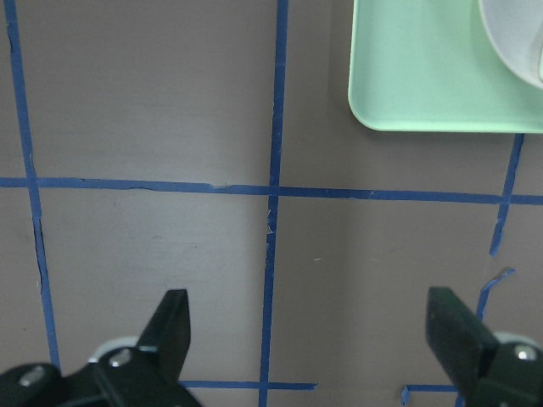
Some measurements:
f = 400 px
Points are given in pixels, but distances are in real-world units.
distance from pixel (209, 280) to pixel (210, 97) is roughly nineteen centimetres
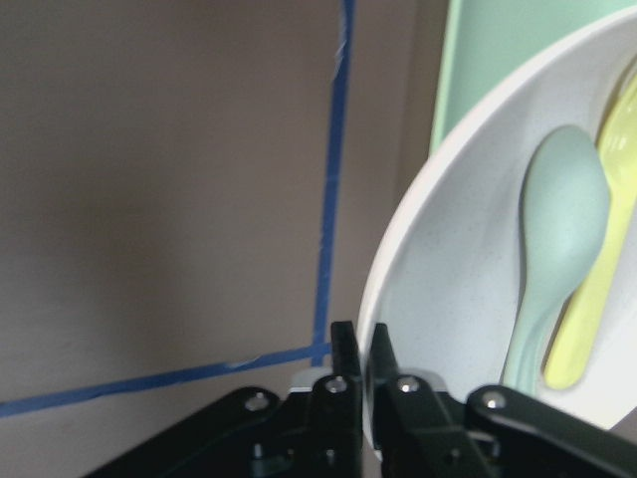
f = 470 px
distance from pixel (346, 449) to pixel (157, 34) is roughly twenty-one centimetres
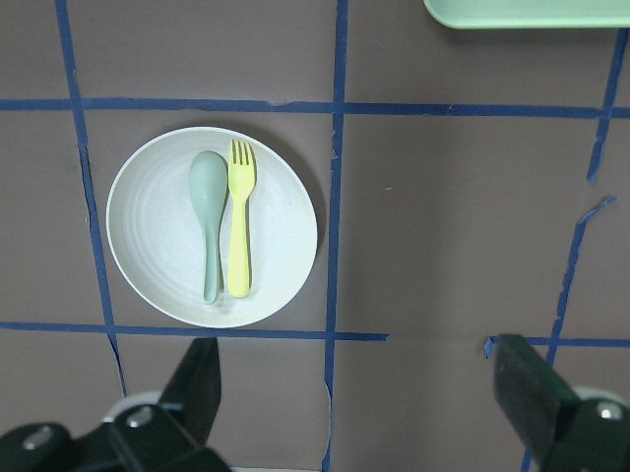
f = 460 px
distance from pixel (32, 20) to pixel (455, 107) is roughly thirty-seven centimetres
